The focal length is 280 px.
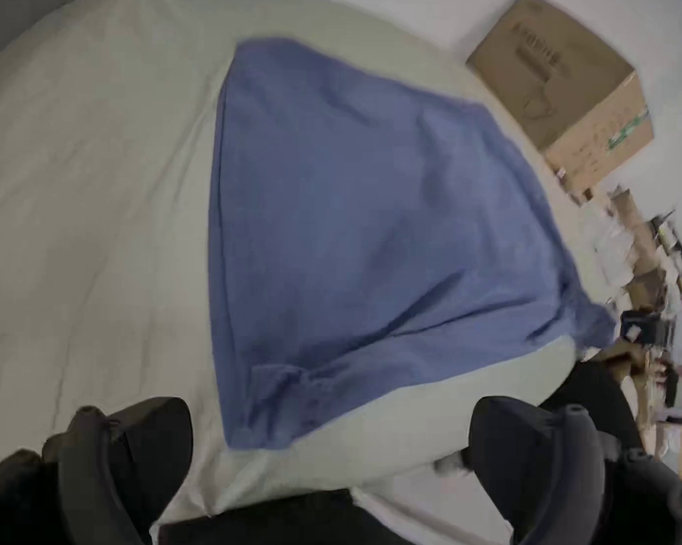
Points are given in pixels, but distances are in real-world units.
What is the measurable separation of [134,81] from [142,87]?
0.019 meters

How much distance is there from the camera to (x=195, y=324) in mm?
152

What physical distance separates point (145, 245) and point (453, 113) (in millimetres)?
552

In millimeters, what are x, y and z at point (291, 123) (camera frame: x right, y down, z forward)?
(-49, -152, 257)

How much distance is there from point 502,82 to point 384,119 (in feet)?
3.044

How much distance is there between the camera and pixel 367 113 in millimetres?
324

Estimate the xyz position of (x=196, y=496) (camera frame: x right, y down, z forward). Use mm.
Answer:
(-80, 127, 111)

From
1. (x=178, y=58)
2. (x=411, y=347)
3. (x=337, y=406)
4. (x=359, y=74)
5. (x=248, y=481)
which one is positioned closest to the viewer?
(x=248, y=481)

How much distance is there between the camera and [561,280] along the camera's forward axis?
0.388 meters

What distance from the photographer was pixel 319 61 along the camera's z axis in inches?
13.60

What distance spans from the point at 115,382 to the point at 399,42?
0.924 metres

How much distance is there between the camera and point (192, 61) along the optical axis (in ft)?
0.801

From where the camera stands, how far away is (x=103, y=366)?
117mm

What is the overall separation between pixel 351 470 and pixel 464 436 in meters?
0.108

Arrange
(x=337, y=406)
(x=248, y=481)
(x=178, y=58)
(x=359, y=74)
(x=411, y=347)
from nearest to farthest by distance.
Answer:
1. (x=248, y=481)
2. (x=337, y=406)
3. (x=411, y=347)
4. (x=178, y=58)
5. (x=359, y=74)

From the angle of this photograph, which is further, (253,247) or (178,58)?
(178,58)

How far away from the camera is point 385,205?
0.261m

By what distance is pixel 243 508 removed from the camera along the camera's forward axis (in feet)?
0.396

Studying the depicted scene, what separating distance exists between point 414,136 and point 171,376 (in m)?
0.380

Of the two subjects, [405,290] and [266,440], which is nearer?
[266,440]

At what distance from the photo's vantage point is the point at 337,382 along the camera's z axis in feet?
0.572

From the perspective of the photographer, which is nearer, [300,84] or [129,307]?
[129,307]

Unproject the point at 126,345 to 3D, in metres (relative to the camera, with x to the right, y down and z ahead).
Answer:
(-0.124, 0.043, 0.128)
